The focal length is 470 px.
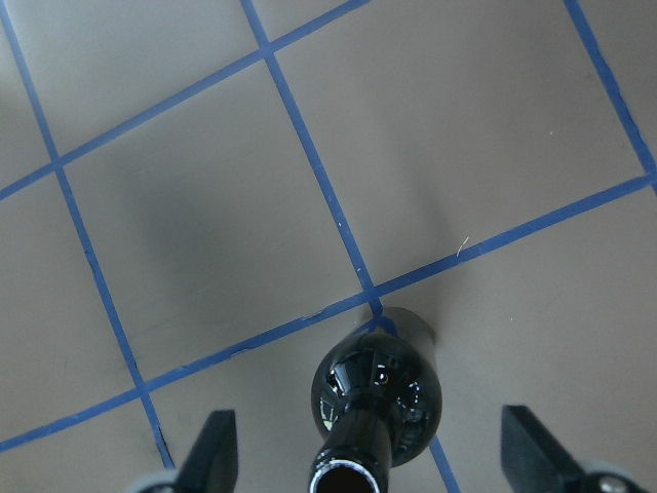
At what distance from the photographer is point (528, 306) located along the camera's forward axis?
38.6 cm

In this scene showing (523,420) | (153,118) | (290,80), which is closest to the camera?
(523,420)

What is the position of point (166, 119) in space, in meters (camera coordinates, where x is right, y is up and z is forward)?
(-0.160, 0.117, 0.451)

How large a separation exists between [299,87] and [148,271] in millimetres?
224

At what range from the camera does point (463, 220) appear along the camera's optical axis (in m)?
0.396

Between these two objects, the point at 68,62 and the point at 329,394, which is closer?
the point at 329,394

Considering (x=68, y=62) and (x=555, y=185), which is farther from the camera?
(x=68, y=62)

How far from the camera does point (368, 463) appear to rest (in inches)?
6.86

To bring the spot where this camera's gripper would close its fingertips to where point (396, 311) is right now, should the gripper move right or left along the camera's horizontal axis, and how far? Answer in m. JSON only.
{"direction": "right", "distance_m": 0.042}

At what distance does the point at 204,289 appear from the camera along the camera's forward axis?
0.443 m

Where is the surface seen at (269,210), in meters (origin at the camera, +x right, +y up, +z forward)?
(-0.059, 0.030, 0.430)

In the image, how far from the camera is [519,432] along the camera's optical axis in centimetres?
13.3

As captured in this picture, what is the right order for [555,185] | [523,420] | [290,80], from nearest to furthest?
1. [523,420]
2. [555,185]
3. [290,80]

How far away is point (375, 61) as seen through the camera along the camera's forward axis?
0.411 metres

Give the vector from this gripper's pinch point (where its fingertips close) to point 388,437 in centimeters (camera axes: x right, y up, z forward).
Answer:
(1.3, -2.5, 4.8)

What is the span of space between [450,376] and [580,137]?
22.1cm

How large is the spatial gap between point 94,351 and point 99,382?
1.20 inches

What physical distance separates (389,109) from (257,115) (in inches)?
4.74

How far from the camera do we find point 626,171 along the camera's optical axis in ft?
1.217

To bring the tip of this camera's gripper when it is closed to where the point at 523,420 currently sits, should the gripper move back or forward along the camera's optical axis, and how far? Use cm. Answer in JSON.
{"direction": "back", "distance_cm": 2.4}

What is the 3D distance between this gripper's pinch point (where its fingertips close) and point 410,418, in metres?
0.088

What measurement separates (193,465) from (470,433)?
1.095ft

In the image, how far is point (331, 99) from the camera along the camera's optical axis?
0.419 metres

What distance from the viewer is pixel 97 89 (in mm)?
466

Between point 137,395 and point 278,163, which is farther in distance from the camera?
point 137,395

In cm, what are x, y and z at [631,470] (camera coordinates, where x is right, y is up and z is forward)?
(23.4, -17.9, 37.0)

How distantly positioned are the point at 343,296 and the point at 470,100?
19.8 cm
